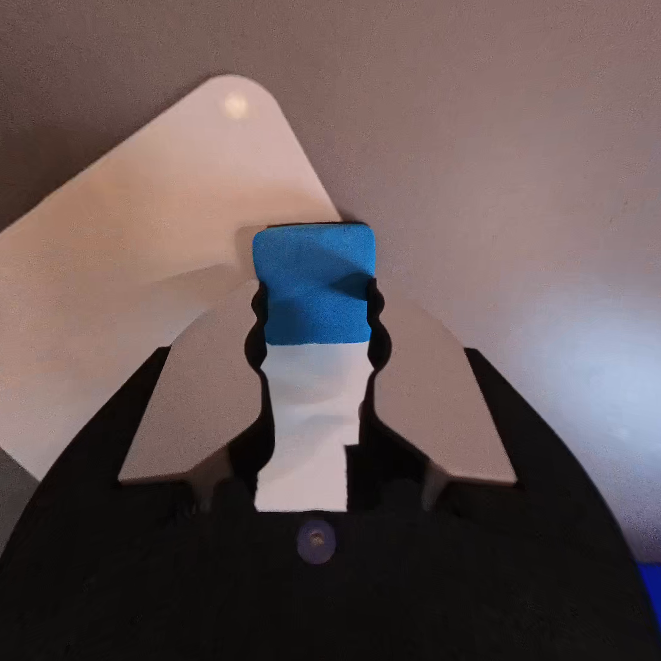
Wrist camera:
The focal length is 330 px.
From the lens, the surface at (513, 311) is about 16.9 cm away.
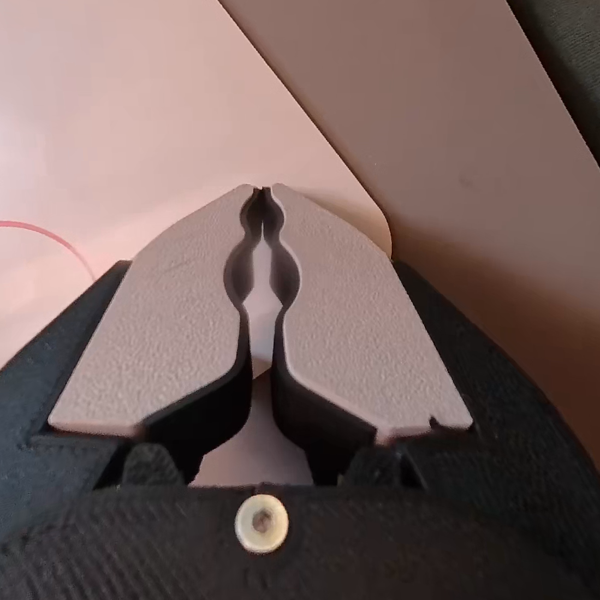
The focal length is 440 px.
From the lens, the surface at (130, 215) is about 15.1 cm away.
